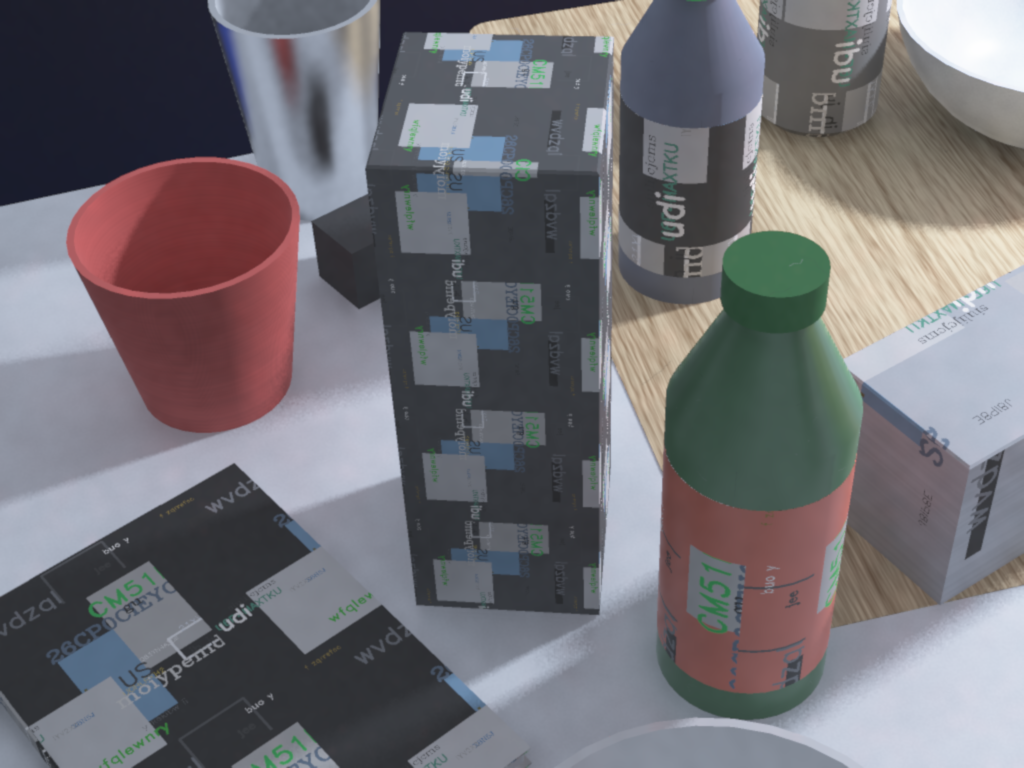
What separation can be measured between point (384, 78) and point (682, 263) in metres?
0.556

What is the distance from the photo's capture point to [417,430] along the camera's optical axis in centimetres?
53.3

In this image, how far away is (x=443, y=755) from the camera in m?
0.536

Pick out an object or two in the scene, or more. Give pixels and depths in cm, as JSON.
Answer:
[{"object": "cup", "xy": [186, 246], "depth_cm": 68.3}, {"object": "bottle", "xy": [756, 487], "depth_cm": 47.6}]

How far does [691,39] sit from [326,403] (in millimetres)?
208

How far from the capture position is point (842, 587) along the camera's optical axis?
59.3 centimetres

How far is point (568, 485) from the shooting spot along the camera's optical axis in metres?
0.544

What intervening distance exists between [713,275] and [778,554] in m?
0.231

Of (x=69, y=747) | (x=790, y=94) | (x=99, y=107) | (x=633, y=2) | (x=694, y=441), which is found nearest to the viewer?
(x=694, y=441)

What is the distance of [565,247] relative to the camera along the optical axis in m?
0.476

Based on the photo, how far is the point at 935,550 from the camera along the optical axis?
57.3cm

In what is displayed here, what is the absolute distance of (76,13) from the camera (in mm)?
1092

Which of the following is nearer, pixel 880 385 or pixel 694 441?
pixel 694 441

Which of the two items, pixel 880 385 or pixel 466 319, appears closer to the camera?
pixel 466 319

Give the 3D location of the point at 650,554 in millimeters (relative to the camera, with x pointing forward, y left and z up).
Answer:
(609, -52, -63)

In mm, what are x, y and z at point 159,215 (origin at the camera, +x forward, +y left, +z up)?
(672, 145, 69)

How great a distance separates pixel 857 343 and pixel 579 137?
260 millimetres

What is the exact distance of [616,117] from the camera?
82.3cm
